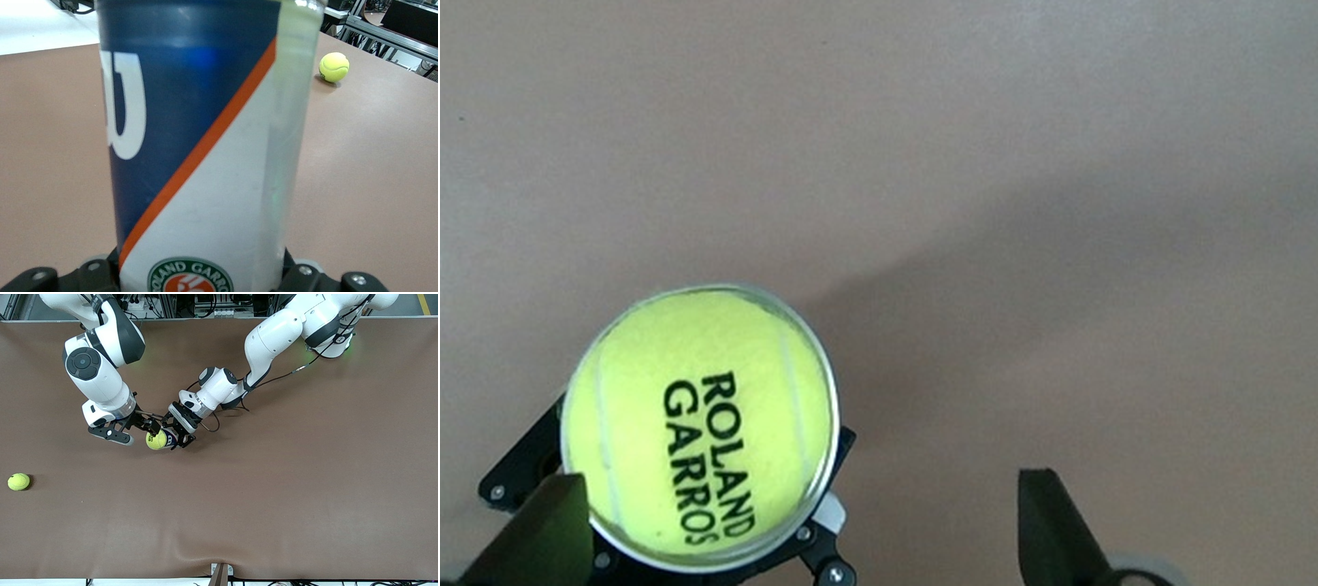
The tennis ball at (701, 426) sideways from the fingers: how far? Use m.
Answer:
That's 0.029 meters to the left.
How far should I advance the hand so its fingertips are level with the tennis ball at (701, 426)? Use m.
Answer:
0.028 meters forward.
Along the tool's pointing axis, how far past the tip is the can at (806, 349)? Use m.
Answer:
0.043 meters forward.
